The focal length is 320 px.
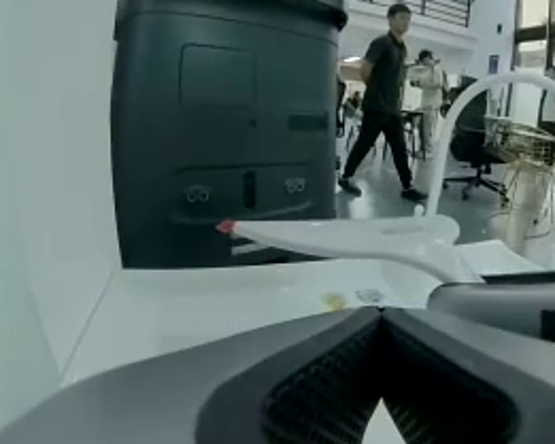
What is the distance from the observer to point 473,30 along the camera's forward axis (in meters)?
4.481

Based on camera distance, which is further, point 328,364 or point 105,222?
point 105,222

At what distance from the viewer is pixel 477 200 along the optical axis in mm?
2401

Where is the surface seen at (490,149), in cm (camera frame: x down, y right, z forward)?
(-56.2, 175.2, 222.2)

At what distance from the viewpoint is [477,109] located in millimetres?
2405

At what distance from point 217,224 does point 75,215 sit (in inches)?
15.38

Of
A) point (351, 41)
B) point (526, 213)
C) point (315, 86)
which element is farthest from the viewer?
point (351, 41)

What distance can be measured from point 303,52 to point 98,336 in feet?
2.152

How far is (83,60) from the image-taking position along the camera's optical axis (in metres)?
0.335

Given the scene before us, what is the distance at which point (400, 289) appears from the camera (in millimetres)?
472

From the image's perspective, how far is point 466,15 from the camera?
4.483 m

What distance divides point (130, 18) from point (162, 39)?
0.092 metres

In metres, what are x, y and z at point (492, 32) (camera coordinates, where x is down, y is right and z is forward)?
(-3.454, 3.833, 4.303)

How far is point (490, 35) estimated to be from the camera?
434.0 cm

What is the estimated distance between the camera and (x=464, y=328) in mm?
87

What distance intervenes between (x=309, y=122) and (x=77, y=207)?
53.7 cm

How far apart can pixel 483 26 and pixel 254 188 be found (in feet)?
20.558

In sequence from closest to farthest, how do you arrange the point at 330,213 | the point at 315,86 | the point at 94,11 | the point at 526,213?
the point at 94,11
the point at 315,86
the point at 330,213
the point at 526,213

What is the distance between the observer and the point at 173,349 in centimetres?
39.2

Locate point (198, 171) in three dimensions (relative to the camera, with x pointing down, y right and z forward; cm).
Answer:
(-10.4, -16.8, 69.0)

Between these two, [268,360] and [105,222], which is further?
[105,222]

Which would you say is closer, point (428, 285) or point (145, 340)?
point (145, 340)

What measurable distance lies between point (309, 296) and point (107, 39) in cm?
45.4
